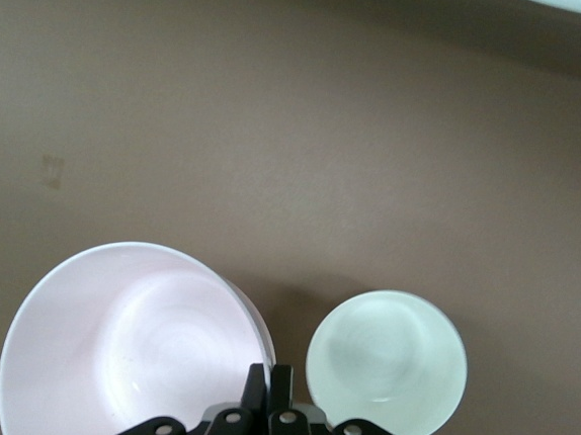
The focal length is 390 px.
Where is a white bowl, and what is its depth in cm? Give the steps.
Position in the image: (385, 360)
Edges: (310, 343), (466, 382)
Apparent span = sqrt((466 - 310)^2 + (382 - 343)^2) = 161 px
Physical span ≈ 12.5 cm
Distance = focal length * physical span / apparent span = 390 * 12.5 / 161 = 30.3 cm
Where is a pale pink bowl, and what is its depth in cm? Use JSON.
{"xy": [135, 345], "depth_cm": 20.4}
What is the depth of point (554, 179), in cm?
32.2
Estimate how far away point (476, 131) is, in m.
0.328
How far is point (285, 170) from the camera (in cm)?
34.4
